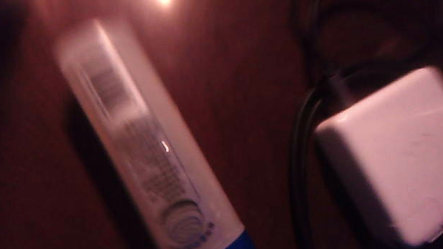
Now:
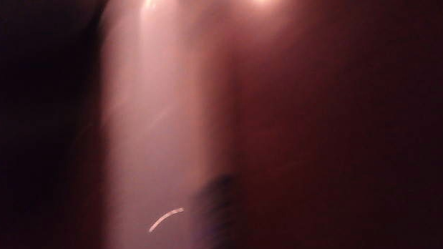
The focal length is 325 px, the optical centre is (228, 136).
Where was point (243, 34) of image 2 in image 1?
[143, 43]
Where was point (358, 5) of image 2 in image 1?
[231, 41]
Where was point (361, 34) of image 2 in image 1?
[230, 63]
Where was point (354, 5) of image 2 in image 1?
[228, 41]
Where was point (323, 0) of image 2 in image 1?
[208, 31]
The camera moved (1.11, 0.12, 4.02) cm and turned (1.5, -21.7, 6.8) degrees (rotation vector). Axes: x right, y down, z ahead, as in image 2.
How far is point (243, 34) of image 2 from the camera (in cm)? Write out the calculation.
Match in image 1: (143, 43)
Lens distortion: small
Corrected for the turn = (143, 43) rotated by (-1.5, 21.7, -6.8) degrees = (259, 58)
Shift in y = 58 - 34 = 24 px
Pixels from centre = 58 - 136 = -78 px
Depth = (focal length * move down - pixels from centre * move ahead) / shift = (325 * 0.12 - (-78) * 4.02) / 24 = (39 - (-313.56)) / 24 = 352.56 / 24 = 14.7 cm
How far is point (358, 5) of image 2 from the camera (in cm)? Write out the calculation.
Match in image 1: (231, 41)
Lens distortion: small
Corrected for the turn = (231, 41) rotated by (-1.5, 21.7, -6.8) degrees = (348, 36)
Shift in y = 36 - 5 = 31 px
Pixels from centre = 36 - 136 = -100 px
Depth = (focal length * move down - pixels from centre * move ahead) / shift = (325 * 0.12 - (-100) * 4.02) / 31 = (39 - (-402)) / 31 = 441 / 31 = 14.2 cm
